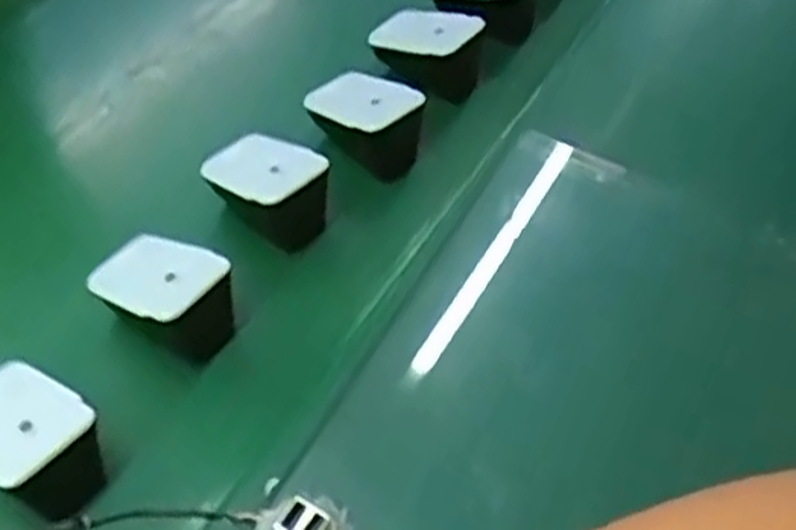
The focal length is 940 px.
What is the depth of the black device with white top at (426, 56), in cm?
58.9
